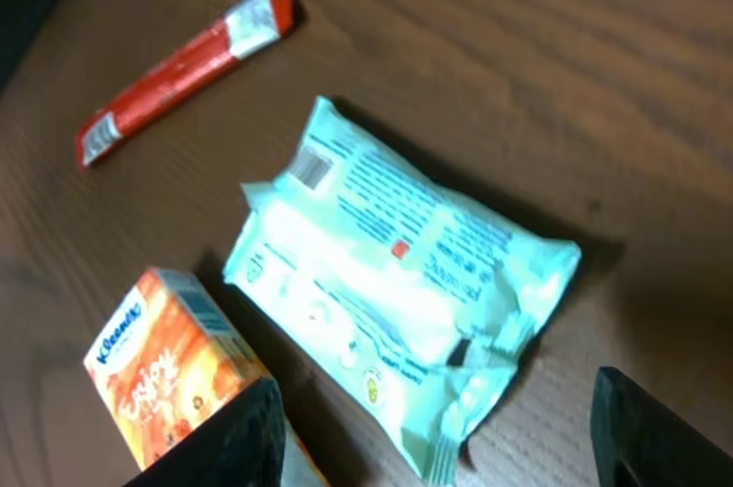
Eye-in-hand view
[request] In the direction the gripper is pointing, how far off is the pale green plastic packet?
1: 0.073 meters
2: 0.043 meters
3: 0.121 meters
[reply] 1: 0.073 meters
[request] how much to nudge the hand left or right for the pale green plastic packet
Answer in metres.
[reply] 0.005 meters to the left.
